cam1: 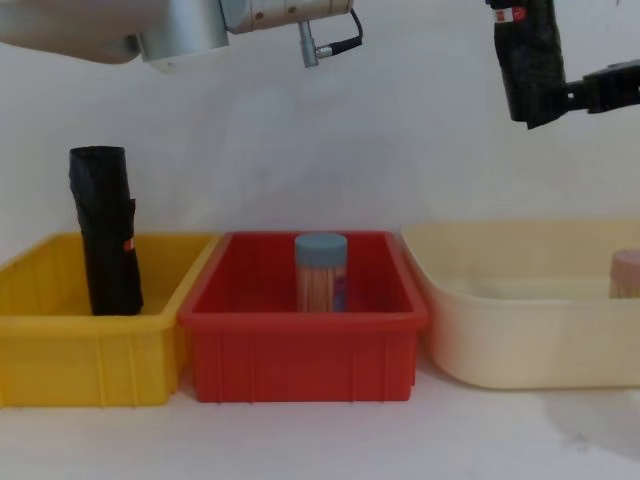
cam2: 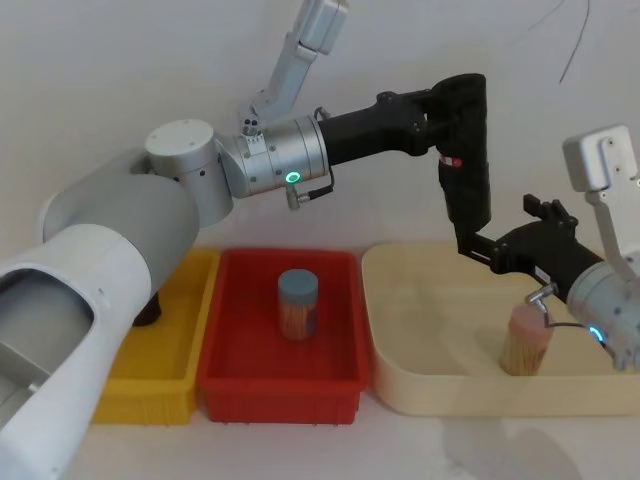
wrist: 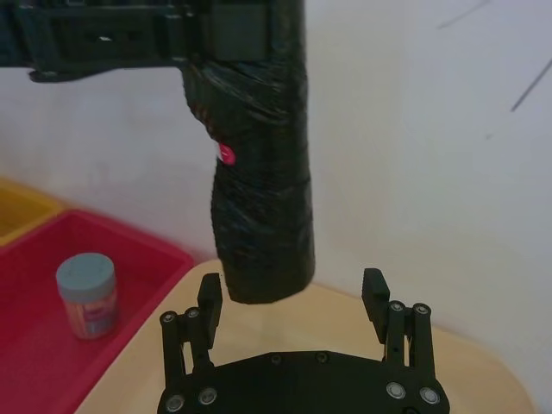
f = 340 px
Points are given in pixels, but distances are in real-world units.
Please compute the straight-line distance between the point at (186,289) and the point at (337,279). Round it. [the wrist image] About 16 cm
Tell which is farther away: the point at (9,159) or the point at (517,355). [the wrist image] The point at (9,159)
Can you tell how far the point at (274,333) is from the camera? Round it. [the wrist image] About 39 cm
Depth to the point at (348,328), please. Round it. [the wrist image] About 37 cm
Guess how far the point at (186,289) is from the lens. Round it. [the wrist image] About 35 cm
